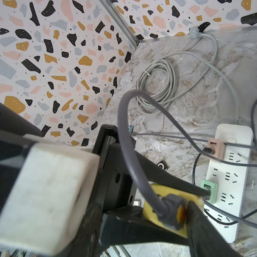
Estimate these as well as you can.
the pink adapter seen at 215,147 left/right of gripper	right
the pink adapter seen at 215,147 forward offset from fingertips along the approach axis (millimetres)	192
